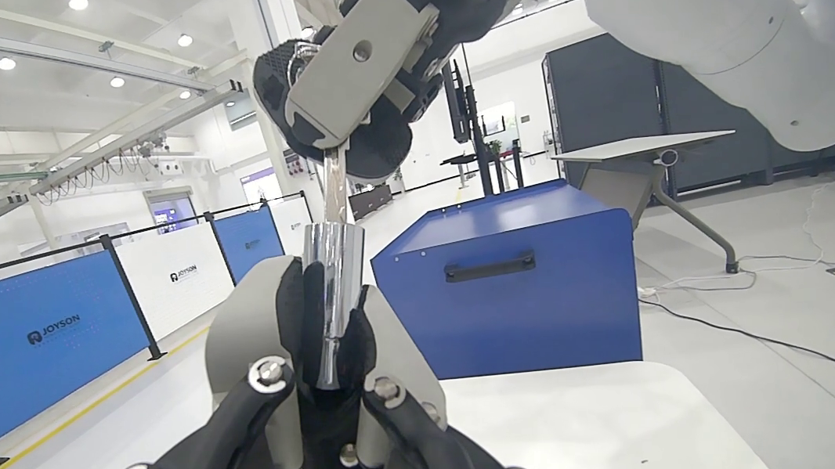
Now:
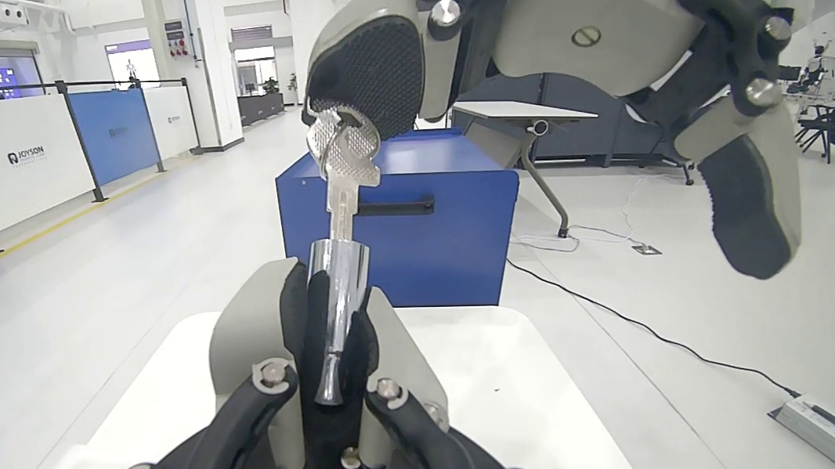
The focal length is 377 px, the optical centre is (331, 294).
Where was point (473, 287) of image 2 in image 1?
[606, 343]
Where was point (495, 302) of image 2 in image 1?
[638, 357]
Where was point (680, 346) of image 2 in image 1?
out of view
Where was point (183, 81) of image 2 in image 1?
[301, 193]
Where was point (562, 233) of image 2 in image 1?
[732, 268]
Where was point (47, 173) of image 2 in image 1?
[199, 285]
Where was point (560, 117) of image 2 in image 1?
[690, 142]
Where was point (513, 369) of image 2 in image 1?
[665, 434]
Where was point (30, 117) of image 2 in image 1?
[186, 243]
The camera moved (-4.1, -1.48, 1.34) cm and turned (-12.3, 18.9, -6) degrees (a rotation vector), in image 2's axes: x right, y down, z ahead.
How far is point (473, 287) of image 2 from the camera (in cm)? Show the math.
Match in image 1: (606, 343)
Lens distortion: too large to triangulate
Estimated depth ≈ 68.9 cm
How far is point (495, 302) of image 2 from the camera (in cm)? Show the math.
Match in image 1: (638, 357)
Lens distortion: too large to triangulate
Estimated depth ≈ 70.1 cm
